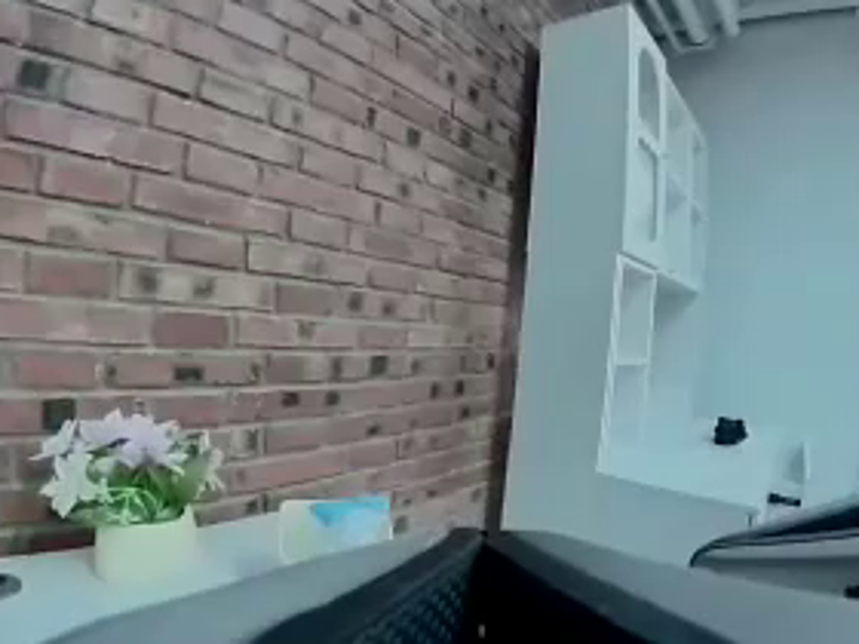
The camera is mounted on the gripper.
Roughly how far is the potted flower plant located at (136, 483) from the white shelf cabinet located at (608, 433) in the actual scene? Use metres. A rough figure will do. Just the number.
0.90
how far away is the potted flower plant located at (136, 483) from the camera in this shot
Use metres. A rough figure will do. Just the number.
0.42
